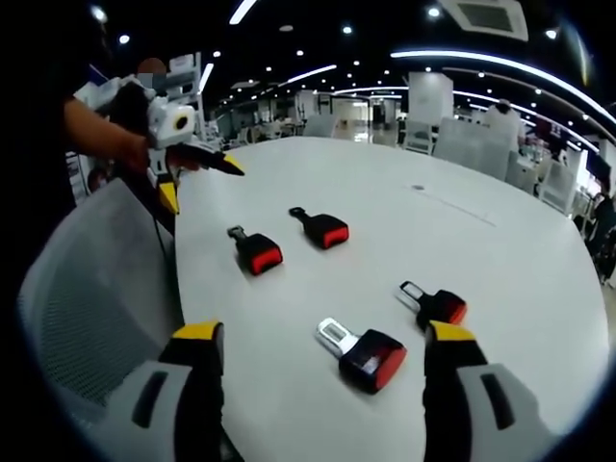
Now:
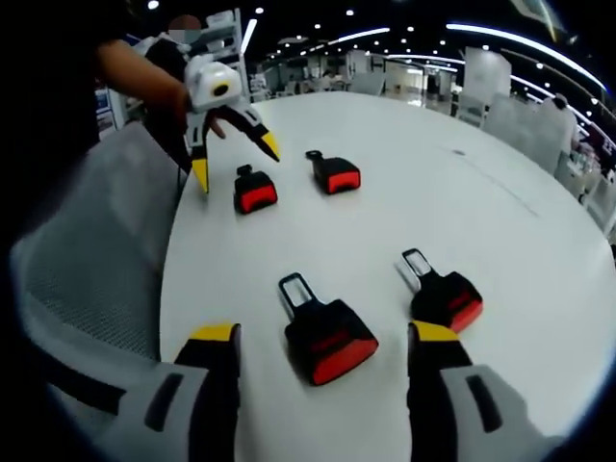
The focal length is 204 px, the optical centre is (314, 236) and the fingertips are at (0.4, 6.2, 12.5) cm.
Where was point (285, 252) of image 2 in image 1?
[306, 303]
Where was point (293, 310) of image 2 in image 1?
[337, 347]
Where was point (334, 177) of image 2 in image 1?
[327, 234]
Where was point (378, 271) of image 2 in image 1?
[385, 303]
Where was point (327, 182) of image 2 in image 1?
[322, 239]
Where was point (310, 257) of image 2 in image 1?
[327, 302]
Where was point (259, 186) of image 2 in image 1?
[265, 249]
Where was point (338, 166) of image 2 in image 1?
[326, 223]
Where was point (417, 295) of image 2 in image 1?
[418, 315]
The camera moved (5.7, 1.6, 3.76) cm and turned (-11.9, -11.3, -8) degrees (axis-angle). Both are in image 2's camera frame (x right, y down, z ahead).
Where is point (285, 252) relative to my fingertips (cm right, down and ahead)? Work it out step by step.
Match in image 1: (306, 303)
Lens distortion: small
Corrected for the turn = (306, 303) rotated by (11.9, 11.3, 8) degrees = (340, 260)
Disparity in x = 340 − 285 = 55 px
Pixels from centre = 340 − 314 = 26 px
Depth = (focal length × move right − pixels from centre × move ahead) ÷ disparity = (204 × 5.7 − 26 × 3.76) ÷ 55 = (1162.8 − 97.76) ÷ 55 = 1065.04 ÷ 55 = 19.4 cm
Right of the camera = (x − centre x) × depth ÷ focal length = (285 − 314) × 19.4 ÷ 204 = -2.8 cm
Down from the camera = (y − centre y) × depth ÷ focal length = (252 − 236) × 19.4 ÷ 204 = 1.5 cm
Offset = (right, down, depth) − fingertips = (-2.8, 1.5, 19.4) − (0.4, 6.2, 12.5) = (-3.2, -4.7, 6.9) cm
Is that point where the fingertips would close? no
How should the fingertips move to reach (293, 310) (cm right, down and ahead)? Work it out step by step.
Match in image 1: (337, 347)
Lens distortion: large, but it mostly cancels out here
Corrected for the turn = (337, 347) rotated by (11.9, 11.3, 8) degrees = (363, 304)
Disparity in x = 363 − 293 = 70 px
Pixels from centre = 363 − 314 = 49 px
Depth = (focal length × move right − pixels from centre × move ahead) ÷ disparity = (204 × 5.7 − 49 × 3.76) ÷ 70 = (1162.8 − 184.24) ÷ 70 = 978.56 ÷ 70 = 14.0 cm
Right of the camera ≈ -1.6 cm
Down from the camera ≈ 5.3 cm
Offset = (right, down, depth) − fingertips = (-1.6, 5.3, 14.0) − (0.4, 6.2, 12.5) = (-2.0, -0.9, 1.5) cm
Is that point where the fingertips would close? maybe
